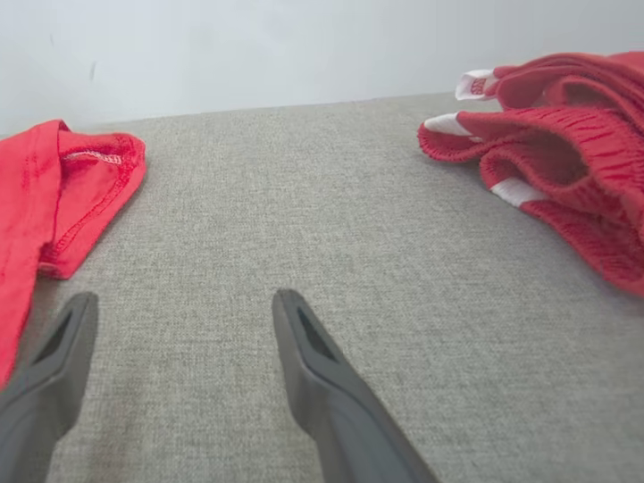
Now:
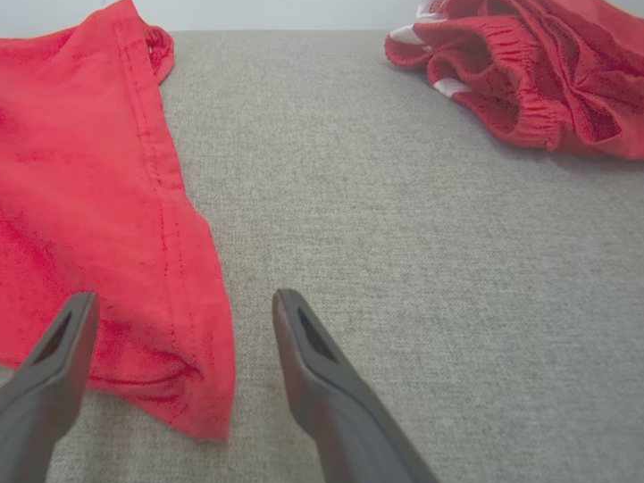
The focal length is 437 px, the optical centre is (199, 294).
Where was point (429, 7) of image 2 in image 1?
[471, 88]
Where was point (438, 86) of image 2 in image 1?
[498, 190]
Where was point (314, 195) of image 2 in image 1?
hidden
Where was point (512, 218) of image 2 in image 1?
out of view
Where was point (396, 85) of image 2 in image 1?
[440, 190]
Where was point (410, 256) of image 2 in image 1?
out of view
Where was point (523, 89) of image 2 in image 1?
out of view
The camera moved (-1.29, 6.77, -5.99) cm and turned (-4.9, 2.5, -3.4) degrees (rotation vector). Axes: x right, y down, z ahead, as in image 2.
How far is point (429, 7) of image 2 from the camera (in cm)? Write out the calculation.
In image 1: (471, 88)
Lens distortion: too large to triangulate
Depth ≈ 26.3 cm
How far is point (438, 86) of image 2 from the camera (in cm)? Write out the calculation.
In image 1: (498, 190)
Lens distortion: small
Corrected for the turn = (498, 190) rotated by (4.9, -2.5, 3.4) degrees = (484, 171)
Parallax in y = 171 - 86 = 85 px
Pixels from centre = 171 - 294 = -123 px
Depth = (focal length · move down - pixels from centre · move ahead) / parallax = (437 · 6.77 - (-123) · (-5.99)) / 85 = (2958.49 - 736.77) / 85 = 2221.72 / 85 = 26.1 cm
